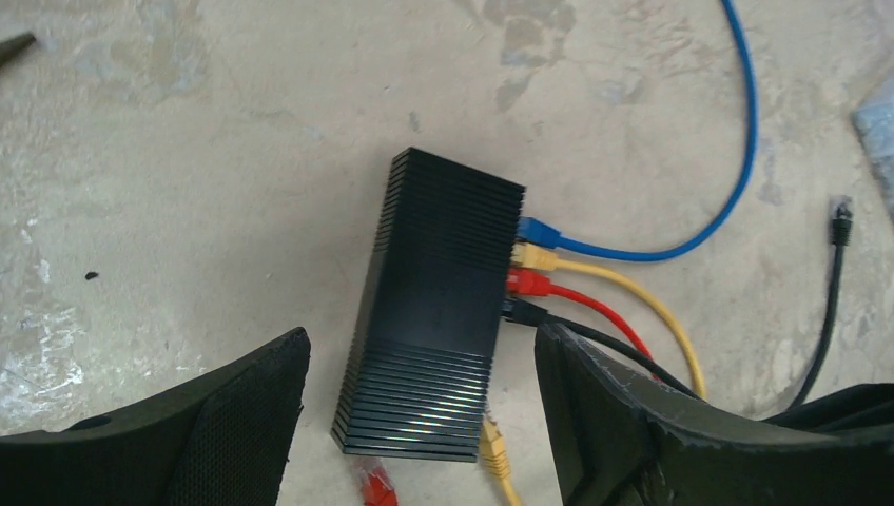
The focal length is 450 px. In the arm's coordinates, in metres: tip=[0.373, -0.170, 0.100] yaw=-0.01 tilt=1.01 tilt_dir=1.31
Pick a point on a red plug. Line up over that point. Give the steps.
Red plug: pixel (526, 284)
Going straight down, the gripper lands at: (384, 325)
Gap right in the image ≈ 0.079 m
Gap up in the image ≈ 0.022 m
Image right, in the arm's axes = (cos(yaw), sin(yaw)) = (cos(-0.01), sin(-0.01)) = (1.000, -0.010)
Image up, in the arm's axes = (-sin(yaw), cos(yaw)) = (0.010, 1.000)
Move = gap right × image right + gap up × image up = 0.079 × (1.000, -0.010) + 0.022 × (0.010, 1.000) = (0.079, 0.021) m
New position = tip + move = (0.373, -0.170) + (0.079, 0.021) = (0.452, -0.149) m
Distance to move = √(0.079² + 0.021²) = 0.082 m
Lined up already (within 0.02 m)? 0.082 ≥ 0.02, so no
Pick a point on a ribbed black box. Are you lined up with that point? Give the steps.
Ribbed black box: pixel (418, 374)
Going straight down, the gripper lands at: (384, 325)
Gap right in the image ≈ 0.016 m
Gap up in the image ≈ -0.022 m
Image right, in the arm's axes = (cos(yaw), sin(yaw)) = (cos(-0.01), sin(-0.01)) = (1.000, -0.010)
Image up, in the arm's axes = (-sin(yaw), cos(yaw)) = (0.010, 1.000)
Move = gap right × image right + gap up × image up = 0.016 × (1.000, -0.010) + (-0.022) × (0.010, 1.000) = (0.016, -0.022) m
New position = tip + move = (0.373, -0.170) + (0.016, -0.022) = (0.389, -0.192) m
Distance to move = √(0.016² + (-0.022)²) = 0.027 m
Lined up (within 0.02 m)? 0.027 ≥ 0.02, so no
